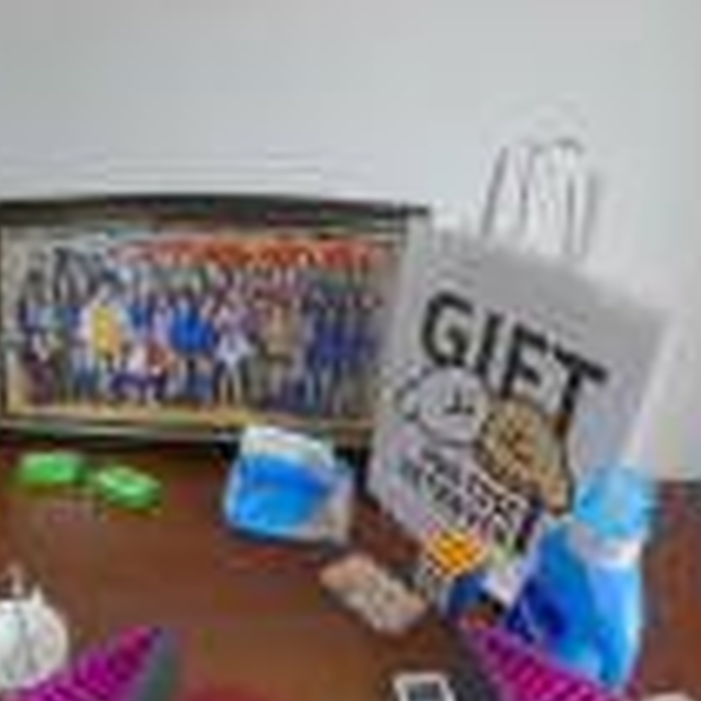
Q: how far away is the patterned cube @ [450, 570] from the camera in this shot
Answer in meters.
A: About 0.54 m from the camera.
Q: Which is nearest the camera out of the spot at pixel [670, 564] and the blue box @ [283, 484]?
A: Looks like the blue box @ [283, 484].
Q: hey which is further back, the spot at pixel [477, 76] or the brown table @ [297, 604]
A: My answer is the spot at pixel [477, 76].
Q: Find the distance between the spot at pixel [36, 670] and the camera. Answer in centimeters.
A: 37 cm.
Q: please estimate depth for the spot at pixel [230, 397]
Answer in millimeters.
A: Estimated at 779 mm.
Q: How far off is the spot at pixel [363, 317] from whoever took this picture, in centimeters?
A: It's about 78 cm away.
